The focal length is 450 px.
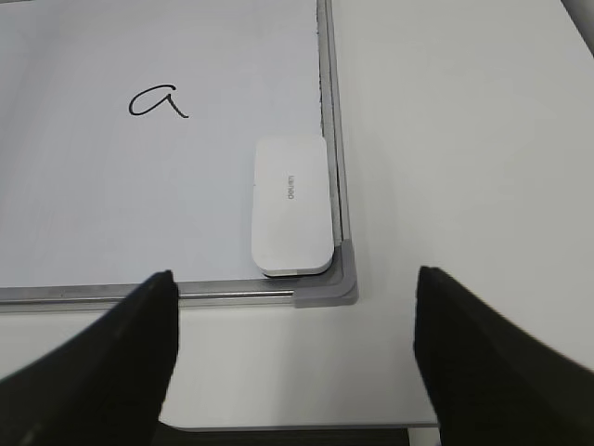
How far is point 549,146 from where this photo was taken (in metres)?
0.401

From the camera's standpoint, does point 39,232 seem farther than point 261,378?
Yes

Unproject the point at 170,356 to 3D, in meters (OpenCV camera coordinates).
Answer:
(-0.031, 0.037, 0.112)

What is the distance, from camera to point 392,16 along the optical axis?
1.727ft

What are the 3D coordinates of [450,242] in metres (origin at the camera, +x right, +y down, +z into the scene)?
(0.119, 0.029, 0.357)

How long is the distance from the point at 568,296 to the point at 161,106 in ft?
1.301

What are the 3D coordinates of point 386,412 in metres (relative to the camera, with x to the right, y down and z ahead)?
(0.056, 0.133, 0.295)

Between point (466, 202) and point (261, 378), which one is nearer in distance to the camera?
point (261, 378)

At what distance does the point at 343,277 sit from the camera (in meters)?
0.333

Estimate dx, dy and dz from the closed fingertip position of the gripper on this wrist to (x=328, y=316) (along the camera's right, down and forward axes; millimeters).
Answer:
(22, 55, 211)

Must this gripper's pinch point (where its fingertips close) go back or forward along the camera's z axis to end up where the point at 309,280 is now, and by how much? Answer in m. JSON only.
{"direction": "forward", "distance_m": 0.215}

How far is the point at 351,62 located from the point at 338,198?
0.183m

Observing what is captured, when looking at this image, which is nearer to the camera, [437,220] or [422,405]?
[422,405]

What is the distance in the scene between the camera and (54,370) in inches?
2.97

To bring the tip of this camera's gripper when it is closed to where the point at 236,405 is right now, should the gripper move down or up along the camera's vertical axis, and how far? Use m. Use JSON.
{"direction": "down", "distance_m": 0.107}

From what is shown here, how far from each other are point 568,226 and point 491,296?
0.090 meters

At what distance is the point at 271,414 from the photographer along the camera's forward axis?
30.0cm

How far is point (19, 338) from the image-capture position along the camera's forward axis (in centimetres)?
34.3

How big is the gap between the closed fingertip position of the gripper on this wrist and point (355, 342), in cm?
21.6

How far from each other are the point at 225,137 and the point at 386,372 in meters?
0.252

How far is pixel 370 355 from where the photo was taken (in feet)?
1.035

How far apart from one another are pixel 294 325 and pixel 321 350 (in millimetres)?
26

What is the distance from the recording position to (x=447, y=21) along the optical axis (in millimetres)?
511

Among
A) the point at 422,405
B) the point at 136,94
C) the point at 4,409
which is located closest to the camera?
the point at 4,409

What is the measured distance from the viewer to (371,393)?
0.302m

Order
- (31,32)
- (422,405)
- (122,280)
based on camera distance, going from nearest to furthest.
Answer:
(422,405), (122,280), (31,32)
